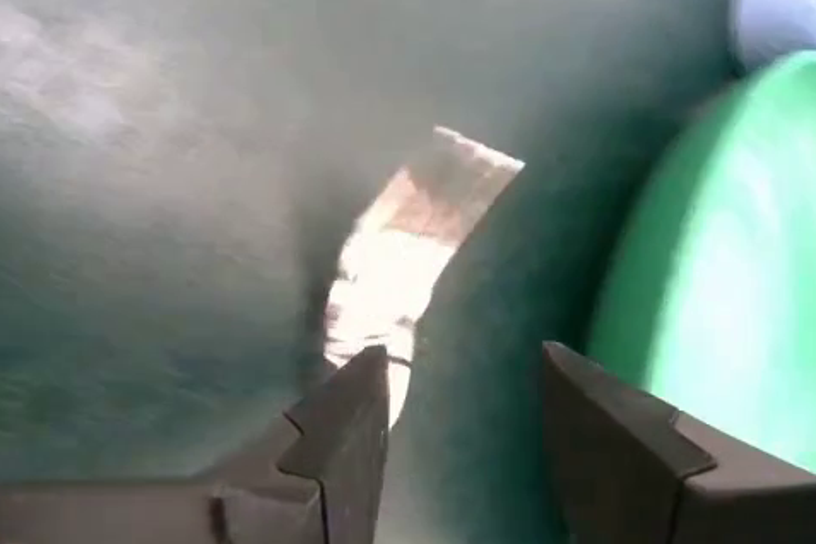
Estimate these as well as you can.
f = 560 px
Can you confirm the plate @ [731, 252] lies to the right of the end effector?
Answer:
Yes
